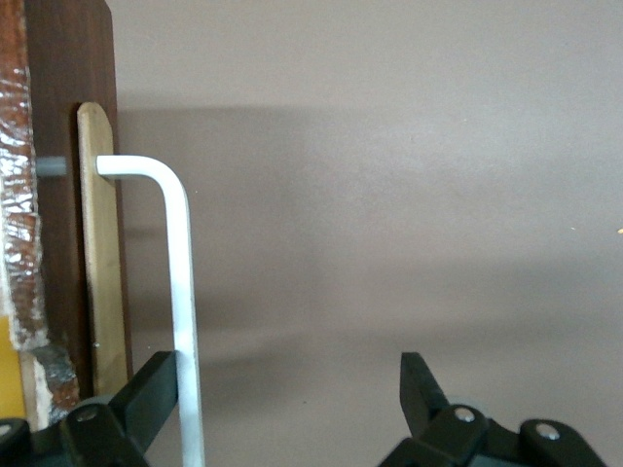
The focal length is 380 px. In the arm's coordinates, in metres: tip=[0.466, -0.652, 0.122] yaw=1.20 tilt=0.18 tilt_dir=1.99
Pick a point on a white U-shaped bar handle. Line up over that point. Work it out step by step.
White U-shaped bar handle: pixel (111, 165)
Going straight down, the gripper lands at: (280, 324)
Gap right in the picture ≈ -0.068 m
Gap up in the picture ≈ 0.089 m
Picture right, in the arm's axes = (cos(yaw), sin(yaw)) = (cos(1.20), sin(1.20)) = (0.362, 0.932)
Picture up, in the arm's axes = (-sin(yaw), cos(yaw)) = (-0.932, 0.362)
Move = gap right * picture right + gap up * picture up = -0.068 * (0.362, 0.932) + 0.089 * (-0.932, 0.362) = (-0.108, -0.031) m
Target = tip + move = (0.466, -0.652) + (-0.108, -0.031) = (0.358, -0.683) m
Length of the move = sqrt((-0.108)^2 + (-0.031)^2) = 0.112 m
Lined up before the move (within 0.02 m)? 0.112 >= 0.02, so no
